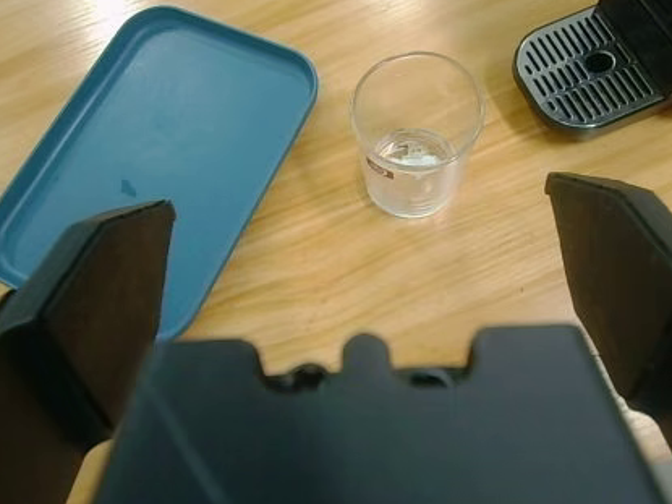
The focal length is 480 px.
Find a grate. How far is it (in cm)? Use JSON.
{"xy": [578, 75], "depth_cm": 32.0}
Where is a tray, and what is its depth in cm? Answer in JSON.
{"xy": [190, 109], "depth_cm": 36.2}
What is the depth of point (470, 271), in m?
0.310
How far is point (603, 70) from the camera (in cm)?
32.2
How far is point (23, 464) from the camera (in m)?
0.071
